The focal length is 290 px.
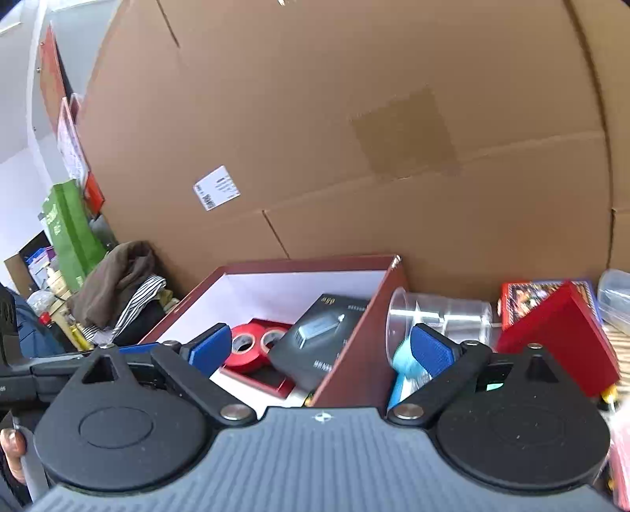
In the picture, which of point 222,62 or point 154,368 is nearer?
point 154,368

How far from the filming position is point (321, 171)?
25.8cm

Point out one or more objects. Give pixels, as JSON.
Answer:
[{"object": "clear cup", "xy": [437, 319]}]

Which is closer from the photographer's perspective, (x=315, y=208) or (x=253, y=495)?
(x=253, y=495)

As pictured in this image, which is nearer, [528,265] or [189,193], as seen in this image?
[528,265]

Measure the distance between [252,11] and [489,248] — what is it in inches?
11.49

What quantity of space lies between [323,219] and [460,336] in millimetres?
170

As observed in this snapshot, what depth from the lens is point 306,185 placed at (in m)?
0.28

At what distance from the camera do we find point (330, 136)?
23.2 centimetres

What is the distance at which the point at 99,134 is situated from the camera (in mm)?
427

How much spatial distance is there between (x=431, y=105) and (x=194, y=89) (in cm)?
24.6

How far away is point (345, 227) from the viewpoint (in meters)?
0.28

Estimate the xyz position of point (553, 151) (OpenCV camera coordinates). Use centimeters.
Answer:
(16.2, -7.5, 15.1)

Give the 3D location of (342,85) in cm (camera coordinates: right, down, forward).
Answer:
(1.4, -13.3, 20.1)

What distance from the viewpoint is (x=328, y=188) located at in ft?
0.87

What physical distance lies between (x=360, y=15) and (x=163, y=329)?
0.41 m

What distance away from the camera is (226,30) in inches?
8.01

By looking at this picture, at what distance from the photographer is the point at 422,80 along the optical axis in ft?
0.56
